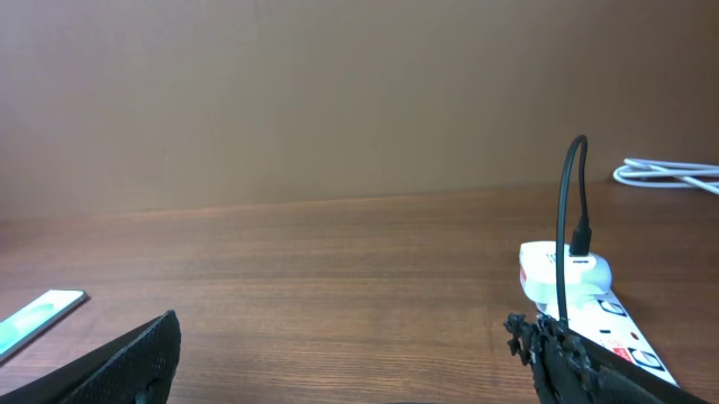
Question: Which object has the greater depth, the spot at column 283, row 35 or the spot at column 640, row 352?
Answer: the spot at column 283, row 35

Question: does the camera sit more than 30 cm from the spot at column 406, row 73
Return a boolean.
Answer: True

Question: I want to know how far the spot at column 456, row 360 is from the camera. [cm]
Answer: Depth: 30.8 cm.

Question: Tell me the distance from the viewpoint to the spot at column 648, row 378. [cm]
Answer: Looks like 6.3 cm.

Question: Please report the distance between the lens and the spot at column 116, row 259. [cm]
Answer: Depth: 56.0 cm.

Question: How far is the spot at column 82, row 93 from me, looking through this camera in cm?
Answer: Estimated at 64.2 cm.

